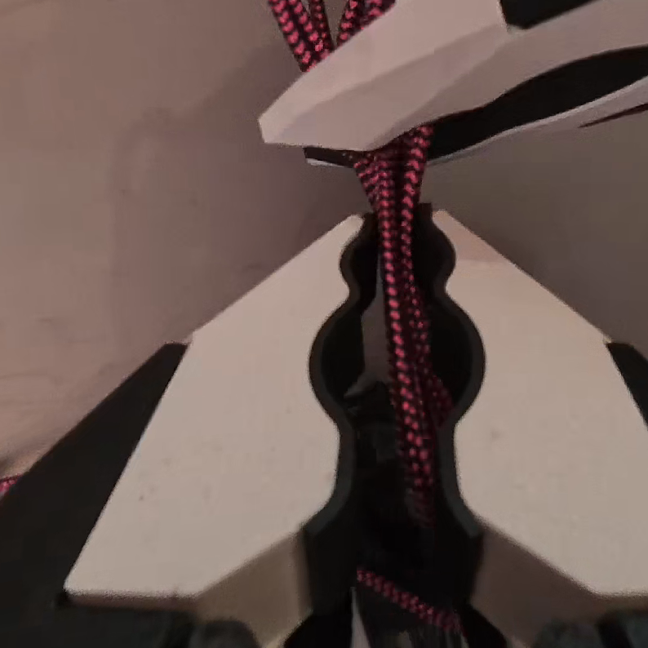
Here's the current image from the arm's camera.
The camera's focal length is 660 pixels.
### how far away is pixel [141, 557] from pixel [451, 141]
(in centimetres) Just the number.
10.6

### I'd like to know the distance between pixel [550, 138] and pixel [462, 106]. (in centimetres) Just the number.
14.1

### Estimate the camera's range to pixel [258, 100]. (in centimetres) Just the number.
21.0

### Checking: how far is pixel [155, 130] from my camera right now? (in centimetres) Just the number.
20.4

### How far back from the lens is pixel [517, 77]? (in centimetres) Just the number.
11.1

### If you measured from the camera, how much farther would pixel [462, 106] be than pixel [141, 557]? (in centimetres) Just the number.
4.9

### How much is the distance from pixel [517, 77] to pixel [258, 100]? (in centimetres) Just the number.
11.6

